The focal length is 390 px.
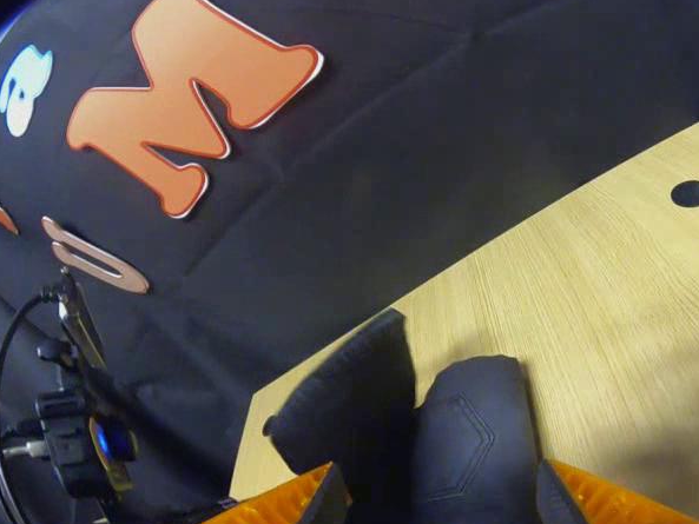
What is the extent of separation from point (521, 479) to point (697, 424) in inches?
5.67

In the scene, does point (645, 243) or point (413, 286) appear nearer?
point (645, 243)

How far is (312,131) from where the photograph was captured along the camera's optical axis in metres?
0.445

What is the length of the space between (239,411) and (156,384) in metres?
0.257

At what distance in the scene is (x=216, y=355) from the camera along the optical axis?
0.841 meters

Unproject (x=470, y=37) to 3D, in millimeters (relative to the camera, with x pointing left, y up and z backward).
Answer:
(-113, 293, -338)

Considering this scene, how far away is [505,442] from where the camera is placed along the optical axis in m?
0.236

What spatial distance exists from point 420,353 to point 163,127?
50.7 cm

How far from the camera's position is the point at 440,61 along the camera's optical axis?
1.200 ft

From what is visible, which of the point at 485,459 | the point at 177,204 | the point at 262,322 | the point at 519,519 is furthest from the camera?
the point at 262,322

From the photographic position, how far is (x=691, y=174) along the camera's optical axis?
1.024 feet

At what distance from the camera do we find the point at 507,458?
224 millimetres

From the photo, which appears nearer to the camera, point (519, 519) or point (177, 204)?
point (519, 519)

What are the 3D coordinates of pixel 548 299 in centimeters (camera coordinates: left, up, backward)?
(-21.8, -4.3, -37.3)

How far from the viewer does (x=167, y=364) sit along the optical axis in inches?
35.28

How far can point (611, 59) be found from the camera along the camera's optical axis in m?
0.316

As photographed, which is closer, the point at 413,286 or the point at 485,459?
the point at 485,459

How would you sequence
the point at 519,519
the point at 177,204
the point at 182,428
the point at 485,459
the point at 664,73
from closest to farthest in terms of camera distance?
the point at 519,519 < the point at 485,459 < the point at 664,73 < the point at 177,204 < the point at 182,428

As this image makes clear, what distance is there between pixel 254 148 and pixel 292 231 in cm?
15.5

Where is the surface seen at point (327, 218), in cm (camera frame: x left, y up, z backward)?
(3.3, 7.1, -53.8)

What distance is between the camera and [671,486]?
140mm

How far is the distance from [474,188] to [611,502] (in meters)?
0.462

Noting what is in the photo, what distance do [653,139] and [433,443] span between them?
530 millimetres
